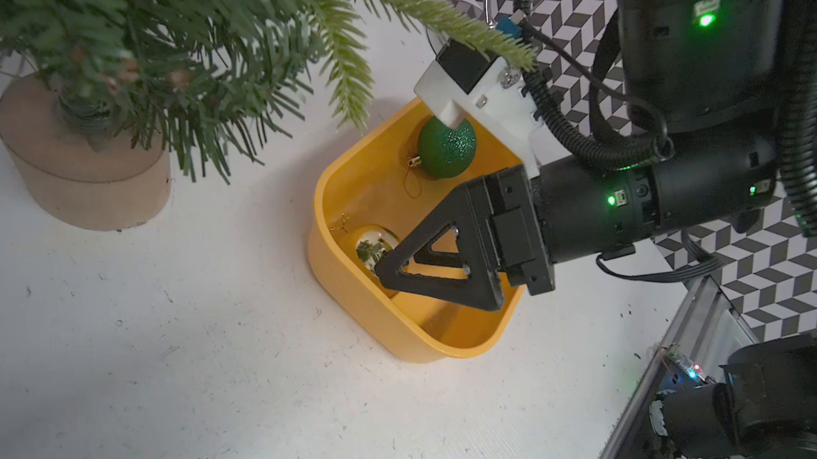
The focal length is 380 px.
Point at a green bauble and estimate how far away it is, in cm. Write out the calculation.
Location: (446, 146)
Endpoints: (418, 146), (475, 150)
Size in pixels = √((475 − 418)² + (150 − 146)²) = 57 px
Physical size ≈ 5.6 cm
Distance = focal length × physical size ÷ size in pixels = 380 × 5.6 ÷ 57 = 37.3 cm
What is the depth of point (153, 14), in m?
0.088
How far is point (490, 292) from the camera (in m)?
0.211
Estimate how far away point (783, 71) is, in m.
0.153
